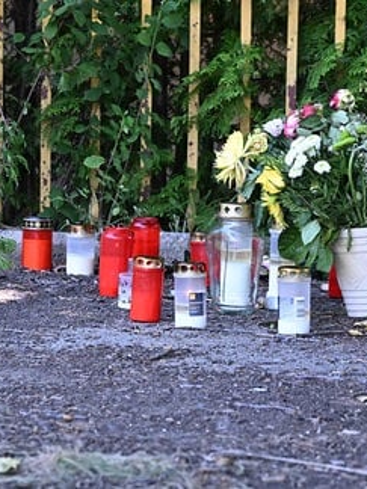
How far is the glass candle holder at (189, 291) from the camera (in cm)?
414.1
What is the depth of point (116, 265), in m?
4.742
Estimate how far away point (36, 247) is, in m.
5.258
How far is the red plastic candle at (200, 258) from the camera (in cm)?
481.2
